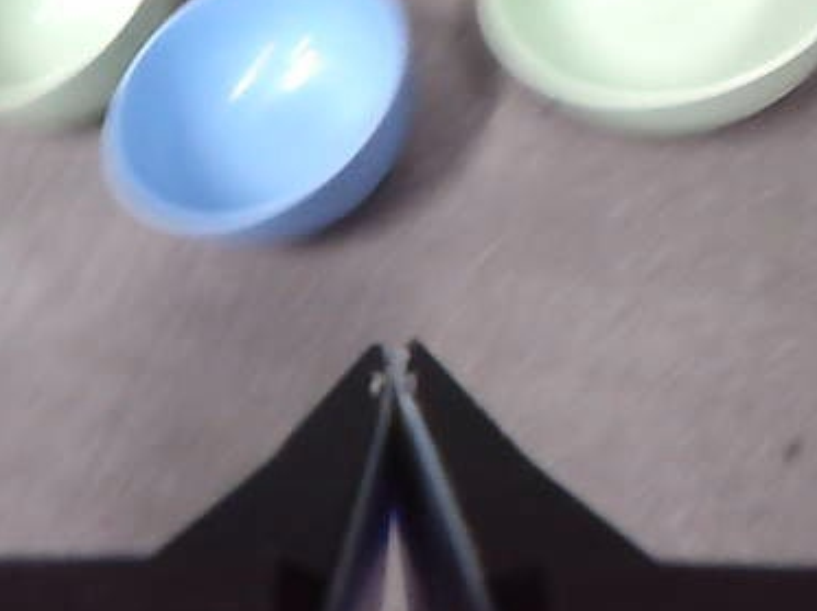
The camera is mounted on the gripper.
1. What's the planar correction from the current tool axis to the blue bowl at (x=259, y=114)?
left 6.5 centimetres and down 6.9 centimetres
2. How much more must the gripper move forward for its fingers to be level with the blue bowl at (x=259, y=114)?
34.1 centimetres
